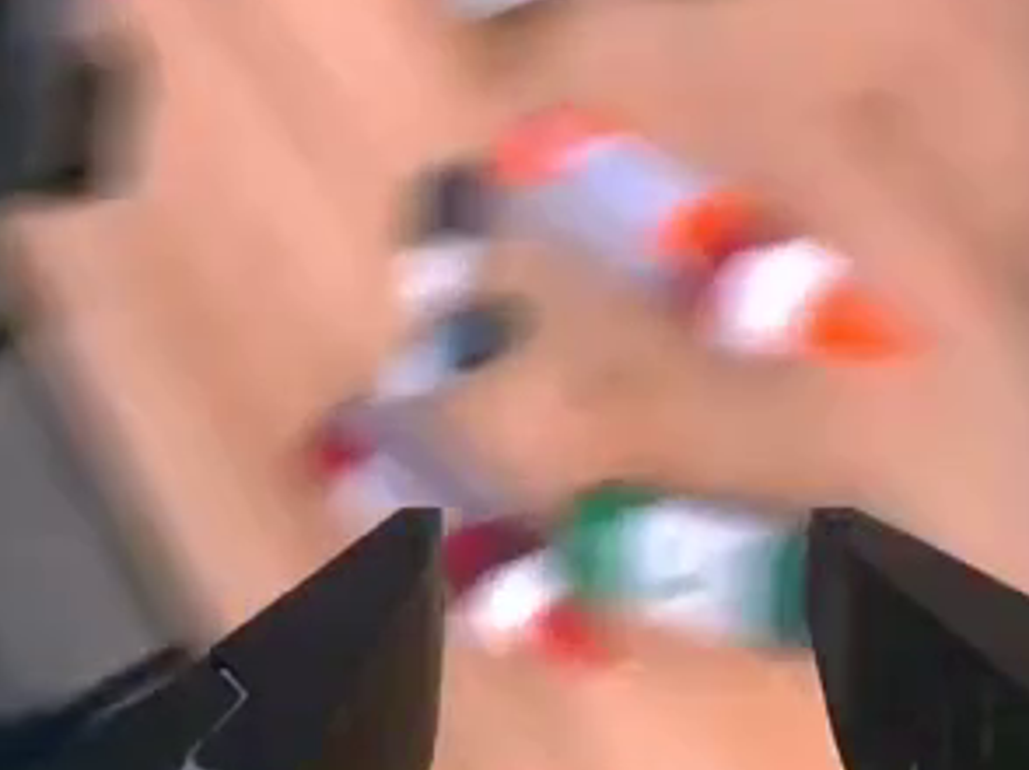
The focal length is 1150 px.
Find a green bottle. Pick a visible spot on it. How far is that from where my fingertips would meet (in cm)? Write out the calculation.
Where the fingertips would meet: at (649, 571), depth ≈ 10.9 cm
Green bottle: at (680, 561), depth ≈ 29.9 cm
Ahead = object depth − fingertip depth = 29.9 − 10.9 = 19.0 cm
Right of the fingertips ≈ 2.7 cm
Down from the fingertips ≈ 3.0 cm
Distance = √(ahead² + right² + down²) = √(19.0² + 2.7² + 3.0²) = 19.4 cm
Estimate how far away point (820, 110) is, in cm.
29.8
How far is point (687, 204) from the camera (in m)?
0.305
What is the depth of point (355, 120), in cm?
38.6
